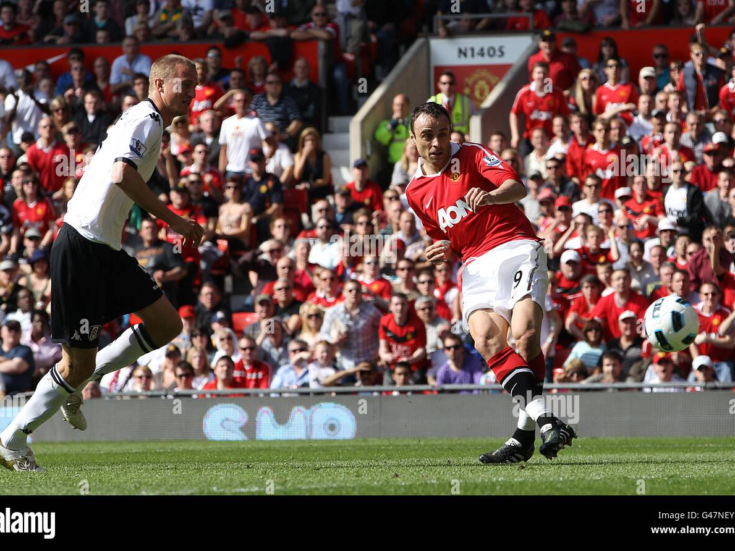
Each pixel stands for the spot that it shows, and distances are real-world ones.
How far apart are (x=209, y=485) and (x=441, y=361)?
8.57 m

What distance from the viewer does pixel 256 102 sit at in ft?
65.0

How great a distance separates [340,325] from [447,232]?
22.5 ft

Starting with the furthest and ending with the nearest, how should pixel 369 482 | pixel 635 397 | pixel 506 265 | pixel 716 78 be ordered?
pixel 716 78 → pixel 635 397 → pixel 506 265 → pixel 369 482

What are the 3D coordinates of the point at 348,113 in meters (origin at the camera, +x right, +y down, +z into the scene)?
(-0.32, -2.74, 21.12)

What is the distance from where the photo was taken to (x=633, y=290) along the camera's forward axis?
48.6 feet

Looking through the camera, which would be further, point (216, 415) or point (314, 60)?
point (314, 60)

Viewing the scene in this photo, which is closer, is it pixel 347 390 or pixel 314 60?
pixel 347 390

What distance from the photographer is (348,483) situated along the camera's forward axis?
6609 millimetres

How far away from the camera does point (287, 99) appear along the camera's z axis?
19699 millimetres

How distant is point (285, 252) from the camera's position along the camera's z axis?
17.4m

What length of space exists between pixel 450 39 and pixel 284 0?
3.02 meters

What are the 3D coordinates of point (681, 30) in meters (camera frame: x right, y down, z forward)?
(4.89, -3.82, 19.53)

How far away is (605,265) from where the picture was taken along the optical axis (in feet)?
50.2

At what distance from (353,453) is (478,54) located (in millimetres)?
11932

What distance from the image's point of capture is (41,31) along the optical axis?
2272 cm

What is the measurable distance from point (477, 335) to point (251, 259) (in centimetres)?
942

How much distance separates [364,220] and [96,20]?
8.08 meters

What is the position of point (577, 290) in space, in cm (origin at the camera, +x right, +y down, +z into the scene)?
(256, 18, 1527)

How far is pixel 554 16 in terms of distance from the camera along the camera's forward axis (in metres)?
21.2

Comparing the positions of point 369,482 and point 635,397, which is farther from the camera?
point 635,397

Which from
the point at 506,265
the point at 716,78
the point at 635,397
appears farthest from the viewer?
the point at 716,78

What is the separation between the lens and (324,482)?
22.2ft
